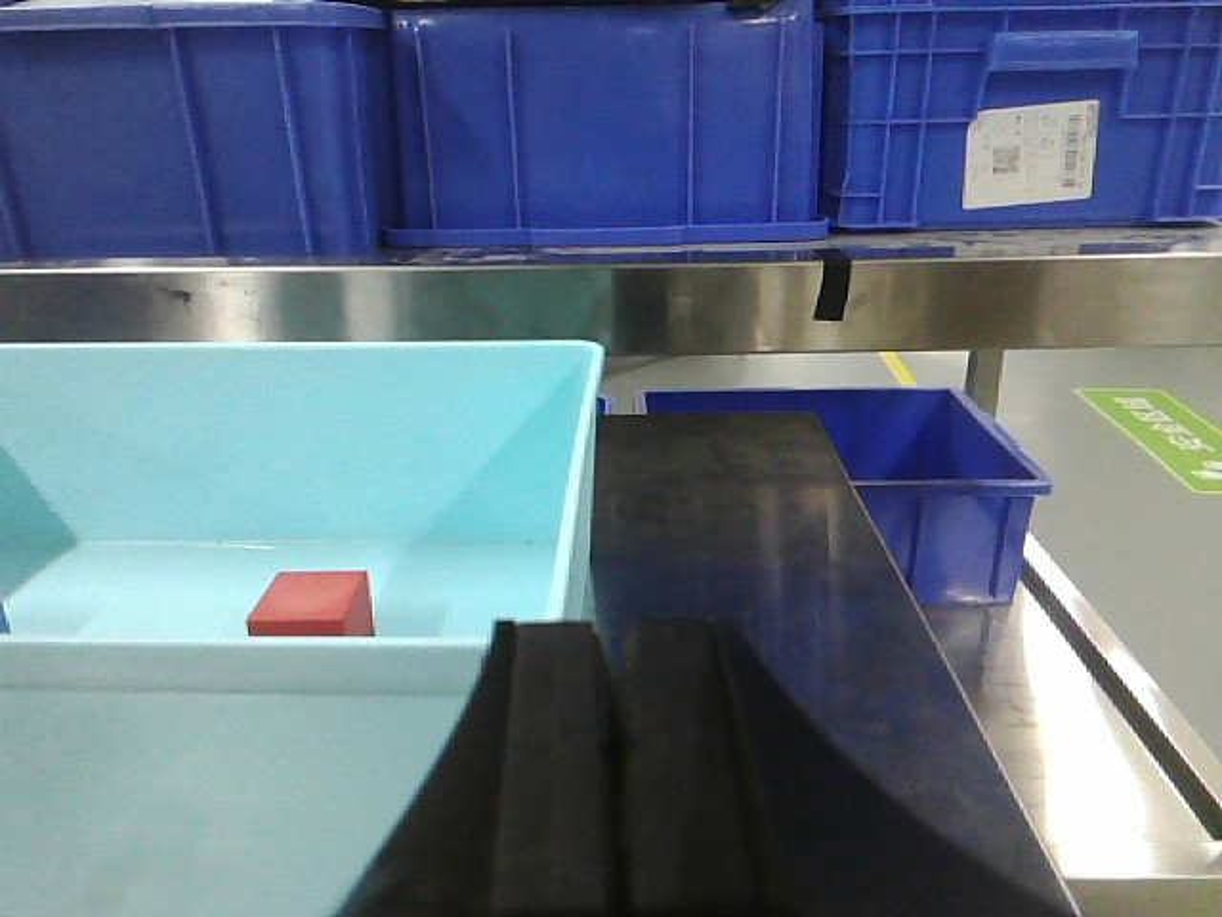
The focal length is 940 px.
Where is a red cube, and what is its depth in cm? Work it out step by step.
Position in the image: (308, 602)
Opposite edges: (258, 602), (371, 602)
Size in the image = 371 - 258 = 113 px
True size ≈ 4.0 cm
Distance from the camera = focal length · true size / size in the image = 940 · 4.0 / 113 = 33.3 cm
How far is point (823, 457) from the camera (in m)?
0.566
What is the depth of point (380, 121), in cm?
70.9
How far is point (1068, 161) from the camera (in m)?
0.745
